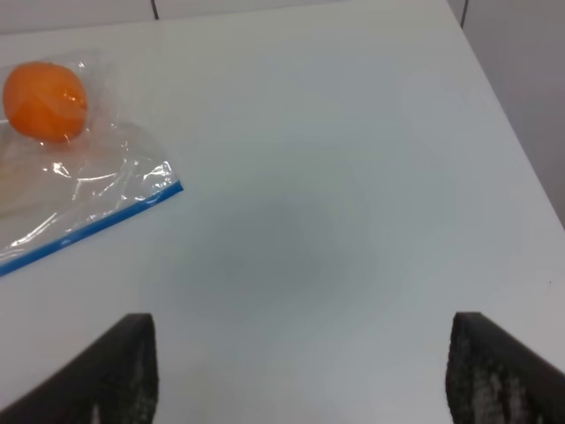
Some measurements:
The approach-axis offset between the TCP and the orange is 39.8 centimetres.
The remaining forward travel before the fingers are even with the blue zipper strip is 36.9 centimetres.
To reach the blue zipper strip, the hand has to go left.
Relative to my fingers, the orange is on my left.
